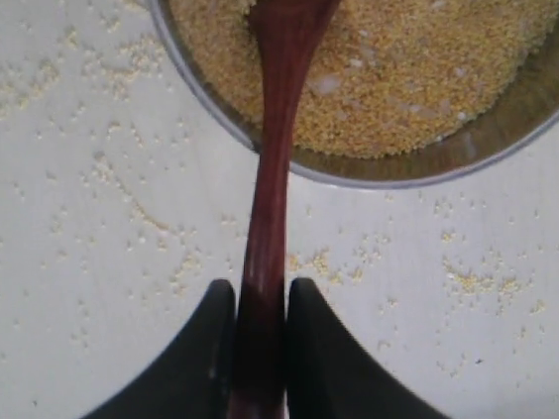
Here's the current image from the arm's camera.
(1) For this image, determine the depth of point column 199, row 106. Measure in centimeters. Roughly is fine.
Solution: 19 cm.
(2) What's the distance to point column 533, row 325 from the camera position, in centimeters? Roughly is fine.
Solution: 24 cm.
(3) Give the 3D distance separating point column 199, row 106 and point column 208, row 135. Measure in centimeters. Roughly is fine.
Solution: 1 cm.
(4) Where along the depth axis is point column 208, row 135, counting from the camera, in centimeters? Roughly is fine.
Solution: 19 cm.
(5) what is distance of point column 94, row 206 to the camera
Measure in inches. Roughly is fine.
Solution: 8 in.
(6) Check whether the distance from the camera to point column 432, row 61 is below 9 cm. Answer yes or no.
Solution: No.
